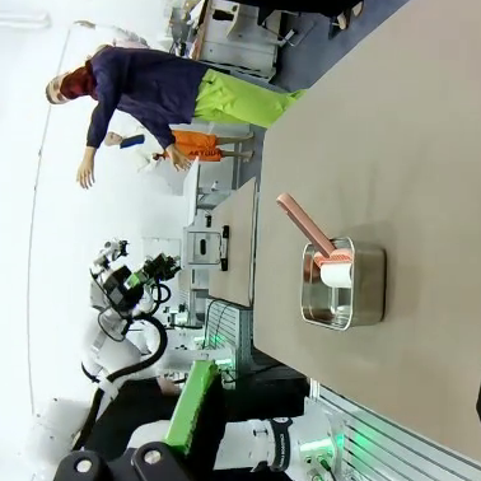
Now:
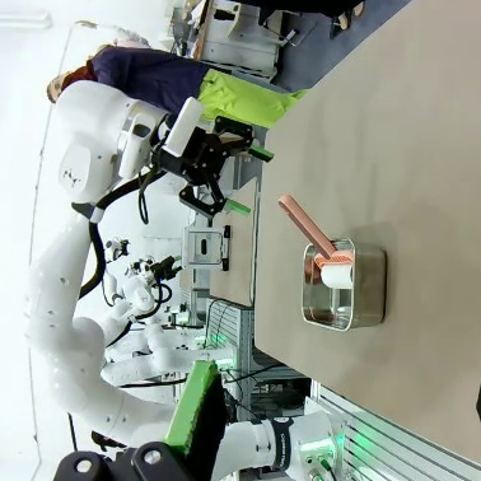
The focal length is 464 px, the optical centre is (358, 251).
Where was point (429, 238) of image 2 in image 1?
[428, 237]
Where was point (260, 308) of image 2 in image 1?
[259, 308]
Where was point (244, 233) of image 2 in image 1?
[243, 233]
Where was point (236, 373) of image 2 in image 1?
[235, 373]
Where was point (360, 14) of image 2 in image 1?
[359, 14]
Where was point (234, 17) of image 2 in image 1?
[233, 17]
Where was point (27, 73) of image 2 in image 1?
[26, 73]
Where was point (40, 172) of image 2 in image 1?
[38, 172]
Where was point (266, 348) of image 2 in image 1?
[265, 348]
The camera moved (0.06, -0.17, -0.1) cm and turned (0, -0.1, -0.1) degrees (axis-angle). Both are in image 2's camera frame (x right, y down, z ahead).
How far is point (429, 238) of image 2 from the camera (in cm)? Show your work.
In image 1: (428, 237)
Lens distortion: small
With the camera's turn undone = (428, 237) rotated by (0, 0.1, 0.1) degrees = (429, 237)
Parallax in y = 237 - 238 = -1 px, too small to triangulate
Depth by eye ≈ 54.6 cm
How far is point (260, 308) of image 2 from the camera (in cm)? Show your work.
In image 1: (259, 308)
Lens distortion: small
With the camera's turn undone = (259, 308) rotated by (0, 0.1, 0.1) degrees = (260, 308)
Parallax in x = 260 - 260 = 0 px, too small to triangulate
Depth by eye ≈ 115.7 cm
